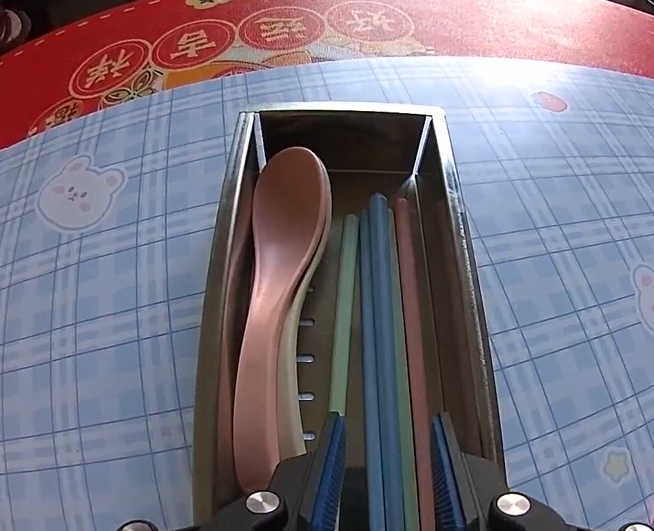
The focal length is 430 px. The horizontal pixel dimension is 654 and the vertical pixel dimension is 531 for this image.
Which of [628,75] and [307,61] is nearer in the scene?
[307,61]

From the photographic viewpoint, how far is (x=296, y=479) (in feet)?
0.277

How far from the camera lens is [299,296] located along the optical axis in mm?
164

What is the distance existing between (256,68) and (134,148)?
0.102m

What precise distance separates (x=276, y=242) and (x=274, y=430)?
0.078 meters

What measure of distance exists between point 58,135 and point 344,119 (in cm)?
21.1

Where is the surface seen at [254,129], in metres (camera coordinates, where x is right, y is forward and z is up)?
(-0.034, 0.188, 0.063)

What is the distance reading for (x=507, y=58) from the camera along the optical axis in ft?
0.972

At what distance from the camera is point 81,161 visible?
235 millimetres

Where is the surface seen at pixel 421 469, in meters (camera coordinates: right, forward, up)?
(0.034, 0.144, -0.077)

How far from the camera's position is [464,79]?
0.899ft

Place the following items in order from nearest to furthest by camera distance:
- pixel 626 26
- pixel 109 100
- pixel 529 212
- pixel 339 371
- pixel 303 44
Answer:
pixel 339 371, pixel 529 212, pixel 109 100, pixel 303 44, pixel 626 26

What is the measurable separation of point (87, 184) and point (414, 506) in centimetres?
24.2

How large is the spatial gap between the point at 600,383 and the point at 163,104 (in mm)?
304

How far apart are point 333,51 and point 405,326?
0.721ft

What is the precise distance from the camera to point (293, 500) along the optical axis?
0.077 meters

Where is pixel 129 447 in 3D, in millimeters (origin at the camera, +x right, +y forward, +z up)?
(-85, 152, -72)

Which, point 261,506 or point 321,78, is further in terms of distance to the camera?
point 321,78

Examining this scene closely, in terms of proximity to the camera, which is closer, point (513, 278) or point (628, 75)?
point (513, 278)

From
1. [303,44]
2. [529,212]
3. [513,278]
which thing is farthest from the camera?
[303,44]

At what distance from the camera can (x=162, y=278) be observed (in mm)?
191

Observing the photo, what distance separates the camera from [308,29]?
0.306 meters

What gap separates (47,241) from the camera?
0.205m
